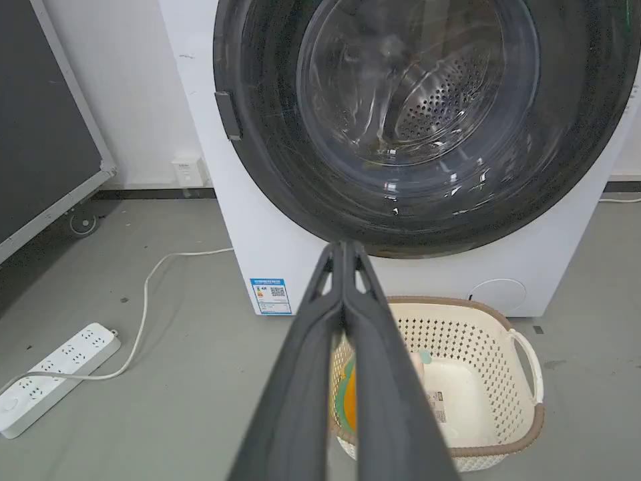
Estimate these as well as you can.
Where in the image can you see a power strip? (55, 384)
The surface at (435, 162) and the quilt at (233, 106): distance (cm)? no quilt in view
